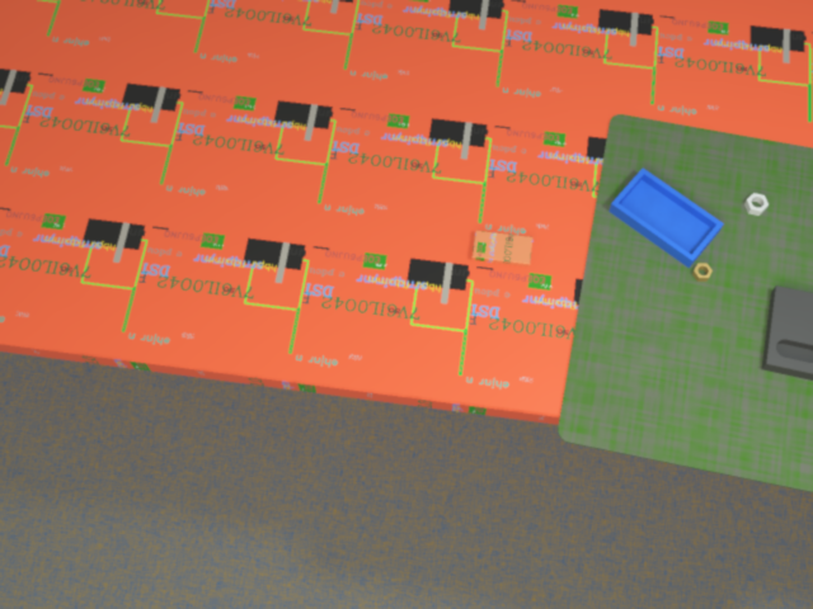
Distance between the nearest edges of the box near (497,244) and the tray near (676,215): 0.086 m
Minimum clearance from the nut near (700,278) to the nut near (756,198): 0.079 m
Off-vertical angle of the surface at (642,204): 90°
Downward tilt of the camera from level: 67°
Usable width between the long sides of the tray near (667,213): 0.045 m
